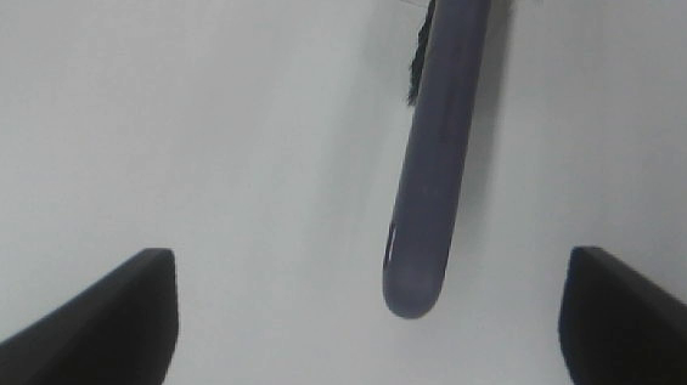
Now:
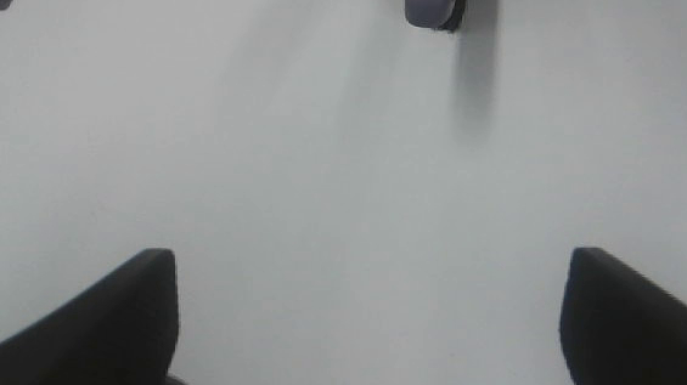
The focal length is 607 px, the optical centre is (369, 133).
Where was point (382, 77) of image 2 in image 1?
[359, 190]
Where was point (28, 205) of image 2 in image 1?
out of view
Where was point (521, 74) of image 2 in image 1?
[520, 189]
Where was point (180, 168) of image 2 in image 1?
hidden
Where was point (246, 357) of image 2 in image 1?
out of view
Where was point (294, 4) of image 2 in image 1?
[253, 62]
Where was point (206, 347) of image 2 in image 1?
out of view
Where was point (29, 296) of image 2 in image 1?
out of view
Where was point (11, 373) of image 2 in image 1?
on the gripper
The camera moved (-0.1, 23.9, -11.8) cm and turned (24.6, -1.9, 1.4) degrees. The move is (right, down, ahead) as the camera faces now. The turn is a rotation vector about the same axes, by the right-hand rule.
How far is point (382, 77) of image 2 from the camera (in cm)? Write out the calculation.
Match in image 1: (359, 190)
Lens distortion: small
Corrected for the turn = (359, 190) rotated by (-24.6, 1.9, -1.4) degrees = (385, 483)
Disparity in y = 483 - 77 = 406 px
Pixels from centre = 483 - 133 = 350 px
Depth = (focal length * move down - pixels from centre * move ahead) / disparity = (607 * 23.9 - 350 * (-11.8)) / 406 = (14507.3 - (-4130)) / 406 = 18637.3 / 406 = 45.9 cm
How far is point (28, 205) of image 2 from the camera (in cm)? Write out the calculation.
Match in image 1: out of view, so can't triangulate
Depth ~ 38.7 cm
